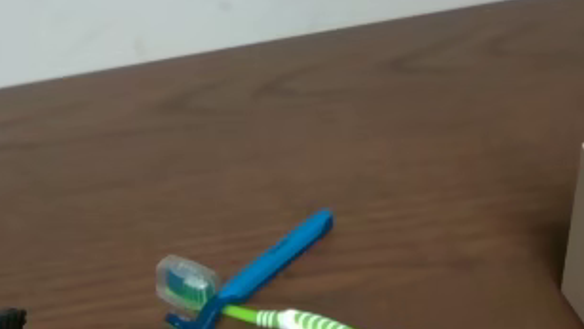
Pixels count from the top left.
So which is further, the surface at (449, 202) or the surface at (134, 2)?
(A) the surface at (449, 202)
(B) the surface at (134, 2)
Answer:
B
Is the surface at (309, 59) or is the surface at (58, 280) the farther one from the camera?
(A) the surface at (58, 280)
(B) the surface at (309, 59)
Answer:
B
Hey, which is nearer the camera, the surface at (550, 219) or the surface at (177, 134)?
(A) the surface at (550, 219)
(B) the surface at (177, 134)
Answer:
A
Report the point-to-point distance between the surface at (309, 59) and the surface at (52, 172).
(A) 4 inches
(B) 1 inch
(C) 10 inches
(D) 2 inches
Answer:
C
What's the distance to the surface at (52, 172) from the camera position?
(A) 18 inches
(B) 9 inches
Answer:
A
